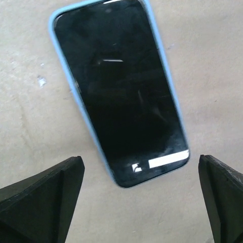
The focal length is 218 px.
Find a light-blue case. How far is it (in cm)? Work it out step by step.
Position in the image: (120, 91)
Edge pixels: (77, 103), (170, 72)
Apparent size = sqrt((170 - 77)**2 + (103 - 72)**2) = 98 px
True size ~ 7.7 cm
Depth = focal length * true size / apparent size = 218 * 7.7 / 98 = 17.1 cm
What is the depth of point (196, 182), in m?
0.227
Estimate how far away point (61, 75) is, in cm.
17.0
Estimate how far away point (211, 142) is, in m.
0.218
